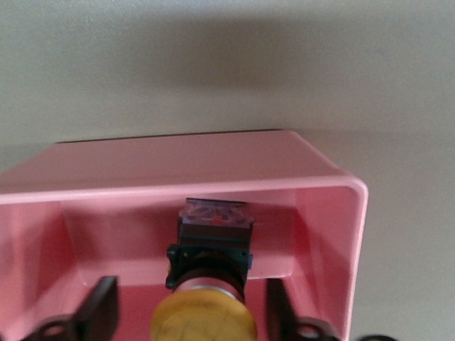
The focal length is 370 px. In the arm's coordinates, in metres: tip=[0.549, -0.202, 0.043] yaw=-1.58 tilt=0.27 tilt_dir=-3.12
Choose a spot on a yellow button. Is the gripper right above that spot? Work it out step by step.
Yellow button: at (203, 332)
Going straight down, the gripper lands at: (194, 295)
Gap right in the picture ≈ 0.006 m
Gap up in the picture ≈ 0.016 m (measured in the arm's xy plane; from this camera angle, the point appears below the landing spot)
Picture right, in the arm's axes = (cos(yaw), sin(yaw)) = (cos(-1.58), sin(-1.58)) = (-0.009, -1.000)
Picture up, in the arm's axes = (-sin(yaw), cos(yaw)) = (1.000, -0.009)
Move = gap right · picture right + gap up · picture up = 0.006 · (-0.009, -1.000) + 0.016 · (1.000, -0.009) = (0.016, -0.006) m
Goal = tip + move = (0.549, -0.202) + (0.016, -0.006) = (0.565, -0.208) m
Length of the move = √(0.016² + (-0.006)²) = 0.017 m
Lined up (within 0.02 m)? 0.017 < 0.02, so yes
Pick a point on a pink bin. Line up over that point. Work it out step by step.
Pink bin: at (85, 212)
Going straight down, the gripper lands at: (194, 295)
Gap right in the picture ≈ -0.059 m
Gap up in the picture ≈ 0.018 m
Picture right, in the arm's axes = (cos(yaw), sin(yaw)) = (cos(-1.58), sin(-1.58)) = (-0.009, -1.000)
Picture up, in the arm's axes = (-sin(yaw), cos(yaw)) = (1.000, -0.009)
Move = gap right · picture right + gap up · picture up = -0.059 · (-0.009, -1.000) + 0.018 · (1.000, -0.009) = (0.019, 0.059) m
Goal = tip + move = (0.549, -0.202) + (0.019, 0.059) = (0.568, -0.143) m
Length of the move = √(0.019² + 0.059²) = 0.062 m
Lined up to begin with (within 0.02 m)? 0.062 ≥ 0.02, so no
